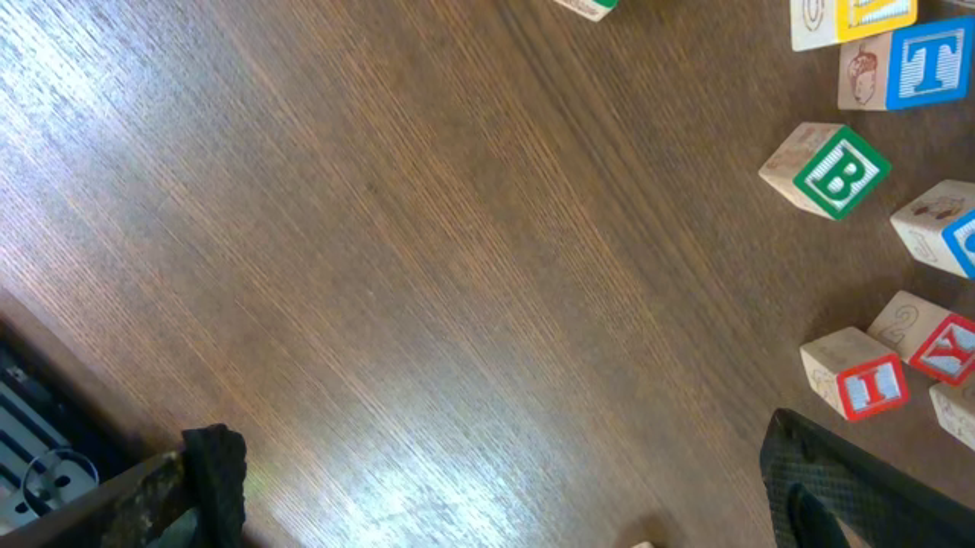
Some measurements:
The distance from the fingertips to the red-lettered block at (942, 358) is 10 inches.
